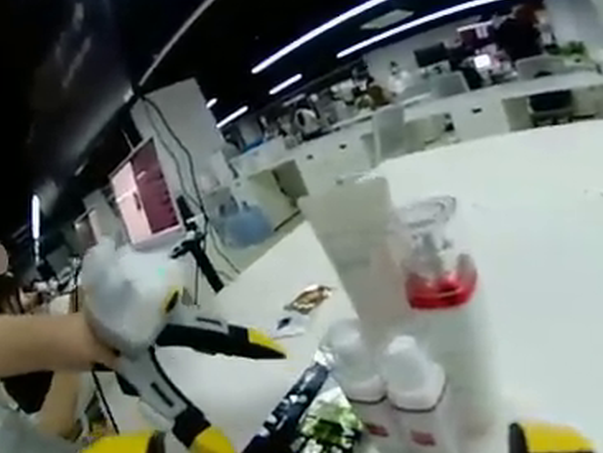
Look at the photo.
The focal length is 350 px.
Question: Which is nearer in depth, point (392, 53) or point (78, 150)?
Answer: point (78, 150)

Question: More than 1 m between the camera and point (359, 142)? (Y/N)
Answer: Y.

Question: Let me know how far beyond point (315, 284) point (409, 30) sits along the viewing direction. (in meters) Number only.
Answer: 4.16

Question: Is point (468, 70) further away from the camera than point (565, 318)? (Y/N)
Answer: Y.

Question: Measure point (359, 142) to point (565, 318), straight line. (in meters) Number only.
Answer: 2.51

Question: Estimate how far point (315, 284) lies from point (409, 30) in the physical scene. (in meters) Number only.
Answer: 5.53

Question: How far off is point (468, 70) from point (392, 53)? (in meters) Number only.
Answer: 1.78

